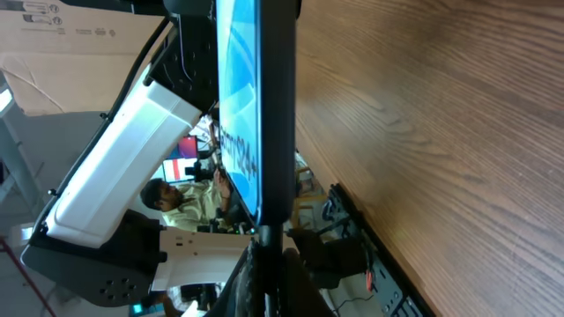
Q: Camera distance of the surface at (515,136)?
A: The camera sees the surface at (515,136) at a depth of 27.4 cm.
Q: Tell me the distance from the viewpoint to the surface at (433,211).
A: The surface at (433,211) is at a depth of 37.5 cm.
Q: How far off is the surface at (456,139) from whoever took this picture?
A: Along the camera's viewing axis, the surface at (456,139) is 33.5 cm out.
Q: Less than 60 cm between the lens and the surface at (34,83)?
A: Nope
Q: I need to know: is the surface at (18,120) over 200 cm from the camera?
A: Yep
